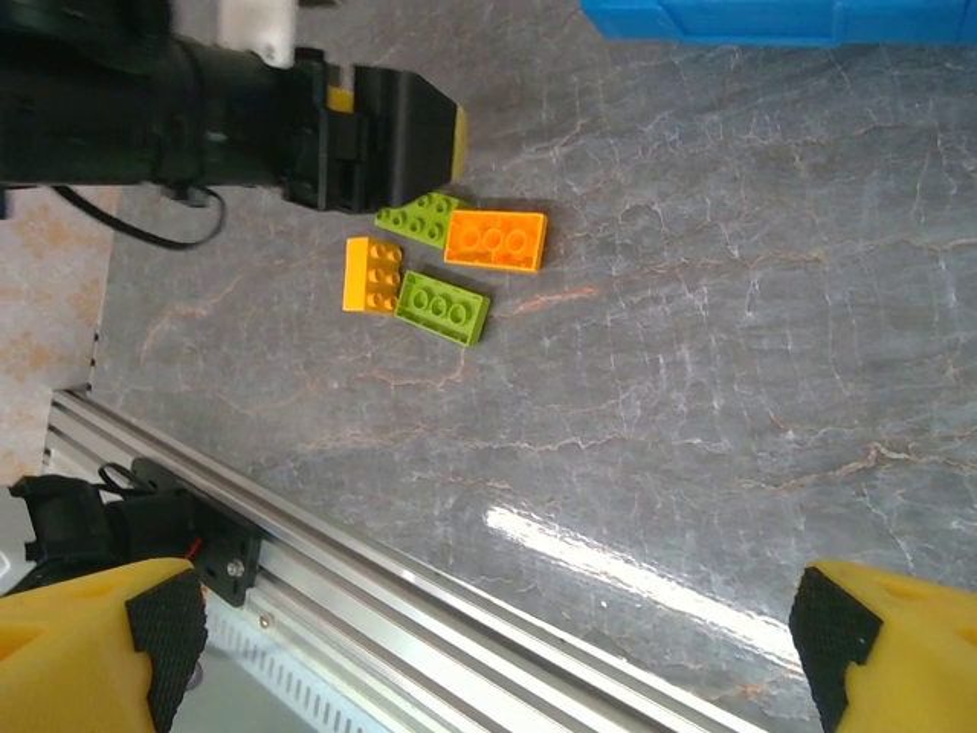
Increasing the gripper's distance from the green brick at (x=452, y=312) requires a lateral move to the right.
Shifting the orange brick at (x=496, y=240) onto where the green brick at (x=452, y=312) is means going, along the camera's axes, 2.7cm left, 3.9cm down and 2.8cm forward.
